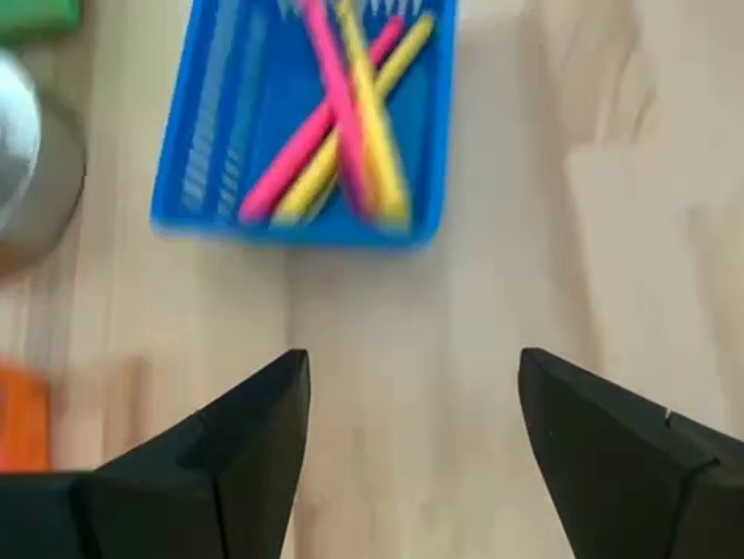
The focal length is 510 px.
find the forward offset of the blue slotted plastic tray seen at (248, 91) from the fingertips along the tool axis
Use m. 0.187m.
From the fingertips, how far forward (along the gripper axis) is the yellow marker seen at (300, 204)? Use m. 0.141m.
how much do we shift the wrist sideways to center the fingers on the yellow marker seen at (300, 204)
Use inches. 1.8in to the left.
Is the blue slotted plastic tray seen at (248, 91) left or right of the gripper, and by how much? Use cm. 7.6cm to the left.
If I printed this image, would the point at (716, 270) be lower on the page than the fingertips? No.
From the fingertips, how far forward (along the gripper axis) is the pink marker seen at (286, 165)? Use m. 0.149m.
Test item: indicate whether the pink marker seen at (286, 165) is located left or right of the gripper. Left.
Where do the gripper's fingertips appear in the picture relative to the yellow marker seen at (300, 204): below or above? Below.
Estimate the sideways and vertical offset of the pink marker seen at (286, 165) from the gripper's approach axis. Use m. 0.051m to the left and 0.027m up.
